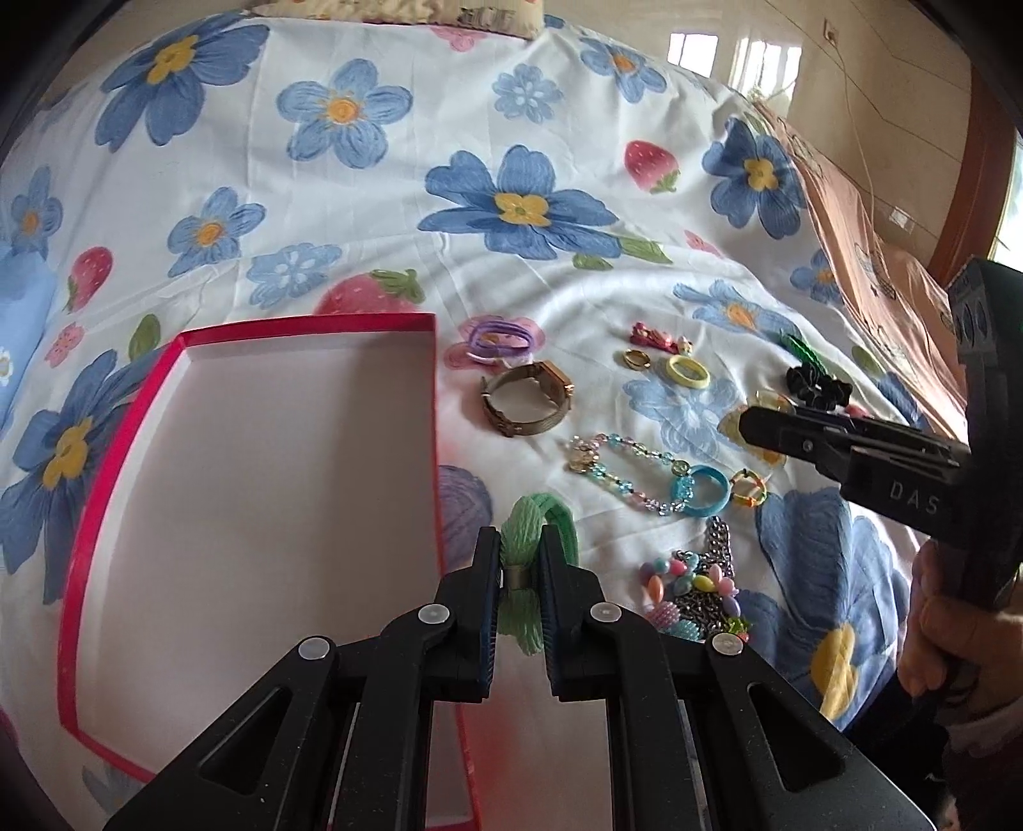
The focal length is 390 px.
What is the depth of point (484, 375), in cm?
28.0
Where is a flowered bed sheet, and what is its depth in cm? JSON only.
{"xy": [570, 186], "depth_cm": 53.4}
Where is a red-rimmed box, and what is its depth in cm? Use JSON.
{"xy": [261, 509], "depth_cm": 17.5}
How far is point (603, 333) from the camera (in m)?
0.329
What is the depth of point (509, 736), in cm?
12.5
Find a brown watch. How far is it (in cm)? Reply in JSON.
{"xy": [555, 385], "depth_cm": 26.6}
